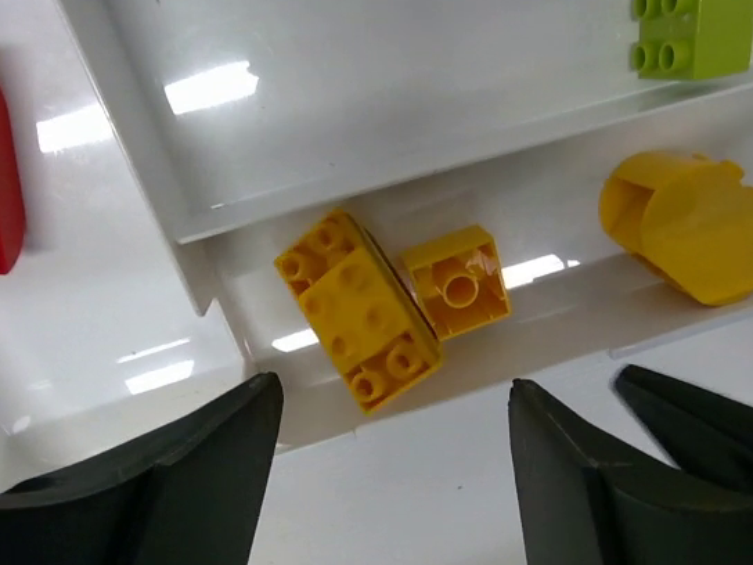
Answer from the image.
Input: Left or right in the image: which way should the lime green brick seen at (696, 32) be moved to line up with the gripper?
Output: Left
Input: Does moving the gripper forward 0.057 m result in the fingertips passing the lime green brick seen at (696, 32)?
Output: Nope
